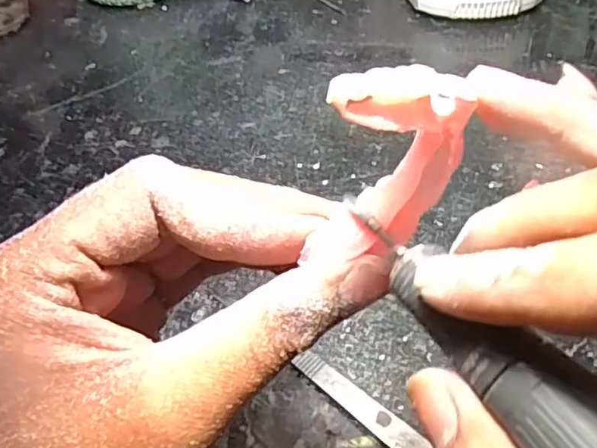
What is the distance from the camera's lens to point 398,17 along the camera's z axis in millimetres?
465

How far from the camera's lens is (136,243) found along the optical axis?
0.150 m

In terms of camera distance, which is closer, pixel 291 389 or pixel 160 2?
pixel 291 389

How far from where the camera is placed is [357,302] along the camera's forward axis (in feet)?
0.514

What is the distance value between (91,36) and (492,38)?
304mm

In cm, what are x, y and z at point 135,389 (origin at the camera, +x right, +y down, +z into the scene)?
(-3.7, 3.7, 14.2)

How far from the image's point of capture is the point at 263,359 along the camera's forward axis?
147 millimetres

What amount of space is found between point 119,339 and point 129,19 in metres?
0.399

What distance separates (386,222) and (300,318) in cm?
3.4

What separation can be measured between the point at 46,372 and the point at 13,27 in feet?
1.374

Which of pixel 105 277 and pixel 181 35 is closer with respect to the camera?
pixel 105 277

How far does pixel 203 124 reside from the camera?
0.393 meters

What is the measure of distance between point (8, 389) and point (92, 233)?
1.50 inches

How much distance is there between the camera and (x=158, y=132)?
390mm

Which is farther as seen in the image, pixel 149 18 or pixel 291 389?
pixel 149 18

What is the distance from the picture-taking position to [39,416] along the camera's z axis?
140 mm

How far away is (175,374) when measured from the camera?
0.144 meters

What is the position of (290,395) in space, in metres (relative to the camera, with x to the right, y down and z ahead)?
(-0.003, 0.074, 0.266)

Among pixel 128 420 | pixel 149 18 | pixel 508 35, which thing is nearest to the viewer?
pixel 128 420

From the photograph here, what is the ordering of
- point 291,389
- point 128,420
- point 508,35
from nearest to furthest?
1. point 128,420
2. point 291,389
3. point 508,35

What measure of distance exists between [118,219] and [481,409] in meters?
0.093

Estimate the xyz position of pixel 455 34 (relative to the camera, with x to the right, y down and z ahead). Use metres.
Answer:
(0.118, -0.143, 0.444)

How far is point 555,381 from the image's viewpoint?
0.121 m
